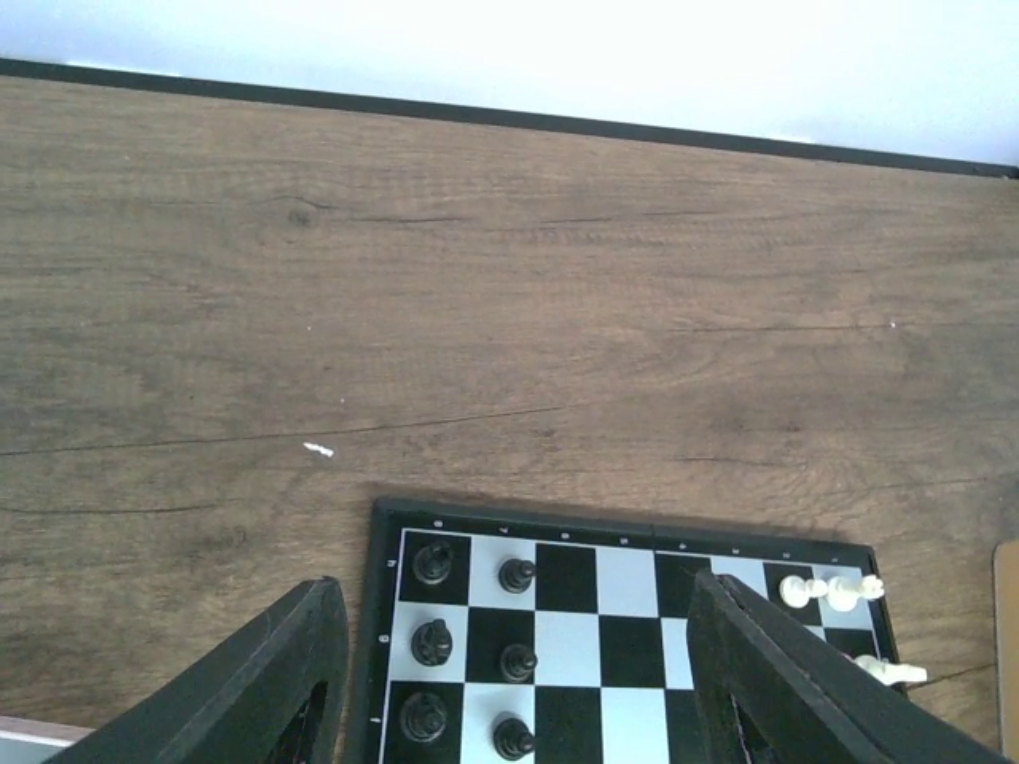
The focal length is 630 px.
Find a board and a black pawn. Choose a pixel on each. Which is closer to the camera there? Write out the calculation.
Board: at (607, 699), depth ≈ 28.0 cm
Black pawn: at (422, 715), depth ≈ 25.0 cm
Comparison: 25.0 < 28.0
Closer to the camera: black pawn
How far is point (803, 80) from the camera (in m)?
0.508
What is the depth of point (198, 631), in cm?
26.1
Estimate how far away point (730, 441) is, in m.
0.383
